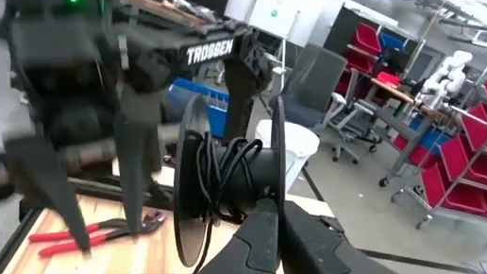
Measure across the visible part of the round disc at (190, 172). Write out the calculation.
Real size ~ 6.7 cm
Edges: (187, 266), (193, 97)
Size in pixels = sqrt((193 - 187)**2 + (266 - 97)**2) = 169 px
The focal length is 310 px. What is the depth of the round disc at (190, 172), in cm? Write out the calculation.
Depth = focal length * real size / size in pixels = 310 * 6.7 / 169 = 12.3 cm
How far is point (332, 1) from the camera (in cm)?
457.6
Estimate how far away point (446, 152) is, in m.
2.945
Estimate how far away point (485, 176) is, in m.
2.782
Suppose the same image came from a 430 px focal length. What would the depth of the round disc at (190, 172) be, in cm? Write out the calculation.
Depth = focal length * real size / size in pixels = 430 * 6.7 / 169 = 17.0 cm
